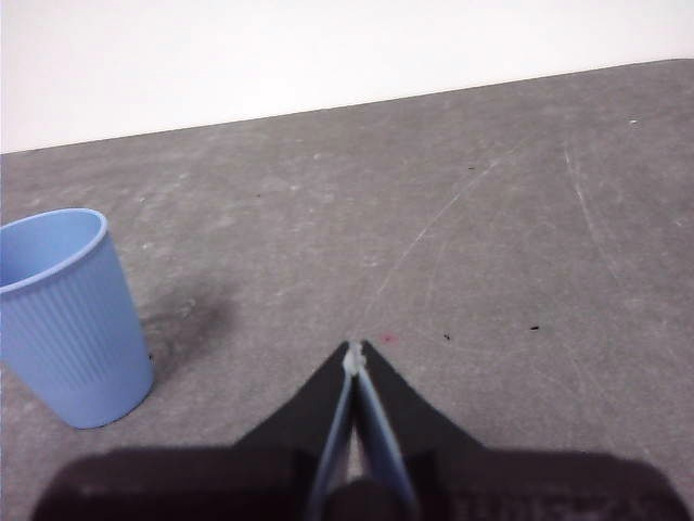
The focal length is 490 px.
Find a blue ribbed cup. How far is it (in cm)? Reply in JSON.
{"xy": [73, 342], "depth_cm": 24.4}
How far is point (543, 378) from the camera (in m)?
0.262
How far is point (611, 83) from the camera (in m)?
0.642
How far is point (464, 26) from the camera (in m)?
0.669
